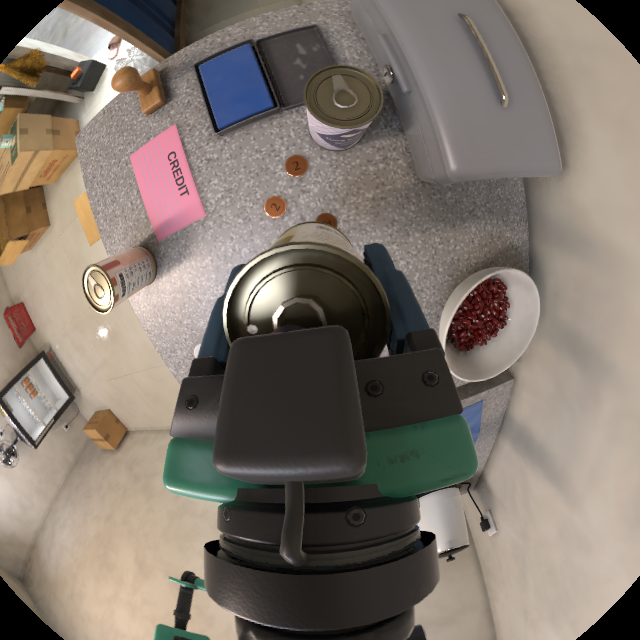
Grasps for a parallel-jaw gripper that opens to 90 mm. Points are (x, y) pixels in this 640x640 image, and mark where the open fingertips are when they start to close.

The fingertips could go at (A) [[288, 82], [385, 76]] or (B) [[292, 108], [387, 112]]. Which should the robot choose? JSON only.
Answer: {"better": "B", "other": "slips"}

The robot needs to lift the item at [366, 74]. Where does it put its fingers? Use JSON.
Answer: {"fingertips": [[292, 101], [386, 121]]}

